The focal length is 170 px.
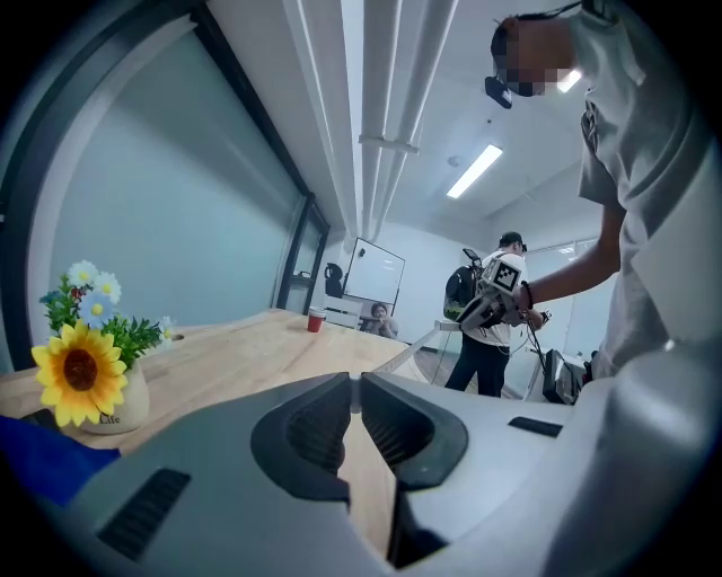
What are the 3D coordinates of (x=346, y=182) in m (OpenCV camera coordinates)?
(-0.119, -1.108, 1.564)

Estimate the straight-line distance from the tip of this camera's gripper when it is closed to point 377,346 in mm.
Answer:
659

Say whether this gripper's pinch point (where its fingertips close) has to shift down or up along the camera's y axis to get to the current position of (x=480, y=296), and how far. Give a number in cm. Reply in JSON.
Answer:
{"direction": "up", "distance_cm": 3.6}

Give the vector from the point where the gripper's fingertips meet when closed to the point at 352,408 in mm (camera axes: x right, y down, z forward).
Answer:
(-12, 28, -8)

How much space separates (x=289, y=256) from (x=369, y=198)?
1110mm

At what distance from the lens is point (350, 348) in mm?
627

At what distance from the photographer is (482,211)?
9.892ft

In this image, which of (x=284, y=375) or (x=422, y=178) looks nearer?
(x=284, y=375)

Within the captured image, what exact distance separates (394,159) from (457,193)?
6.005 feet

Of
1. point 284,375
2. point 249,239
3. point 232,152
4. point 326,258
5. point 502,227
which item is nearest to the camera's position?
point 284,375

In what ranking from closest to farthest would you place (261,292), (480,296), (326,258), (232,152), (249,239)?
(480,296), (232,152), (249,239), (261,292), (326,258)

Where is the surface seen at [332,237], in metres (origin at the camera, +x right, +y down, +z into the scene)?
(-0.399, -0.802, 2.492)

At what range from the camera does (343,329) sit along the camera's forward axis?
877mm

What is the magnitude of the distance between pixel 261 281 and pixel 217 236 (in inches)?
23.18

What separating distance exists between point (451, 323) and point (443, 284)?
3471 mm

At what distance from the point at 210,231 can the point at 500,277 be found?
114.0 cm

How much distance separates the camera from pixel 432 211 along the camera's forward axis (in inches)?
134.74

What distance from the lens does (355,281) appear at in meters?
2.612

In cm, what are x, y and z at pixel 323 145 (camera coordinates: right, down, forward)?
(-22.1, -90.4, 86.3)

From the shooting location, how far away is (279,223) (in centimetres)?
129.1

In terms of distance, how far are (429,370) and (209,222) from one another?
3.150 meters

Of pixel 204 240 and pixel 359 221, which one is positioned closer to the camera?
pixel 204 240

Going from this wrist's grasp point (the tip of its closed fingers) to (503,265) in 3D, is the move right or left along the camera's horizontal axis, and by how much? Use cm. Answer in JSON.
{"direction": "right", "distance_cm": 31.4}

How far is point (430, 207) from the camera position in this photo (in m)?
3.404

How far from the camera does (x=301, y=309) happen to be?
2433 mm

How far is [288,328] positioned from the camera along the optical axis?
2.171ft

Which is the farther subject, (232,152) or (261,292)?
(261,292)
